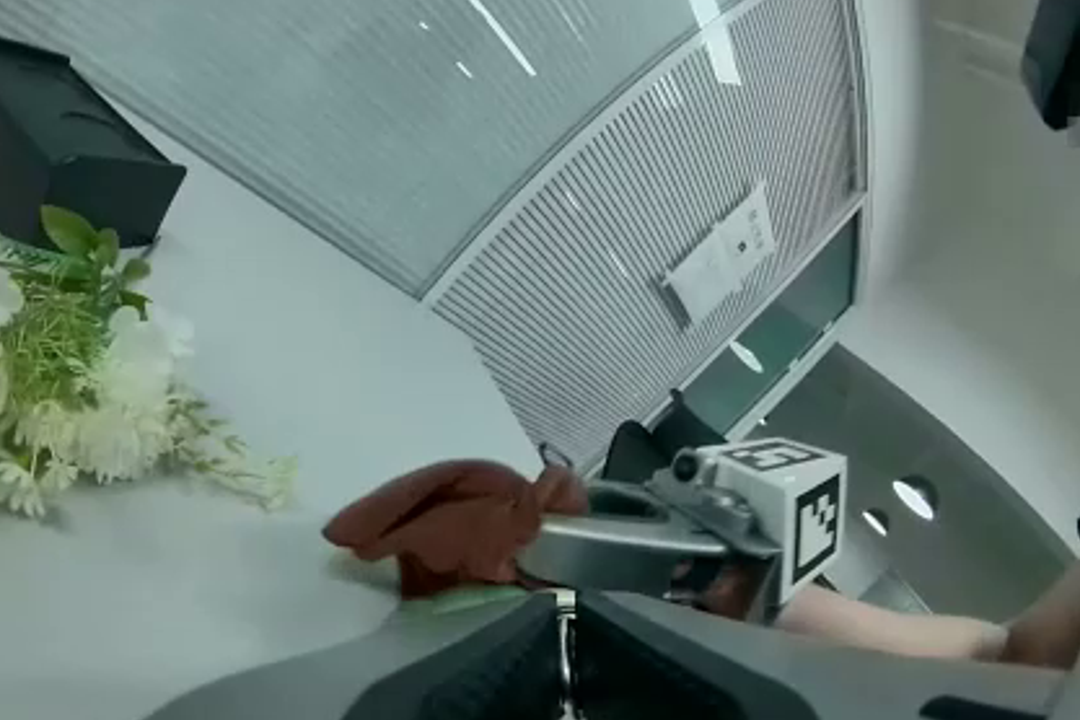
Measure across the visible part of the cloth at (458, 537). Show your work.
True span ≈ 5.3 cm
Edge pixels: (446, 461), (465, 581)
Span in pixels = sqrt((465 - 446)^2 + (581 - 461)^2) = 121 px
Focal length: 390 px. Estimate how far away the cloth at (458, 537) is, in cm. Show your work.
Depth = focal length * true span / span in pixels = 390 * 5.3 / 121 = 17.1 cm
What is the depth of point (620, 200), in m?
0.925
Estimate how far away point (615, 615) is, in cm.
9.0
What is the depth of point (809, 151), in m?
1.109
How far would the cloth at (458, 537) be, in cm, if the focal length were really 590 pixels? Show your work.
Depth = focal length * true span / span in pixels = 590 * 5.3 / 121 = 25.8 cm
